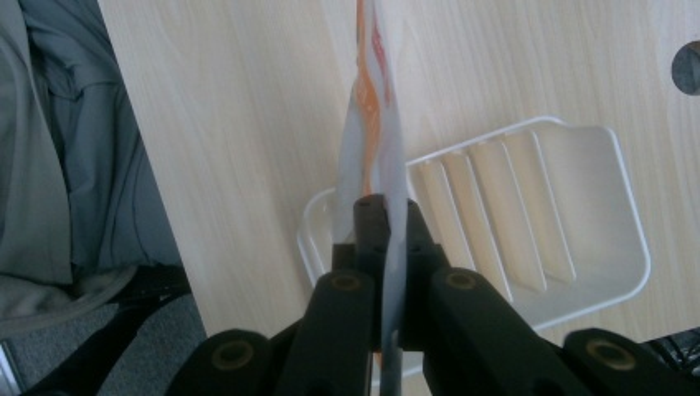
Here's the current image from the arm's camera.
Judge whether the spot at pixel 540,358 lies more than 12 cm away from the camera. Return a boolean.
False
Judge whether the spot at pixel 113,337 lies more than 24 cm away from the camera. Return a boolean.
True
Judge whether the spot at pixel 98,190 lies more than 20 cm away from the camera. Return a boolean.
True
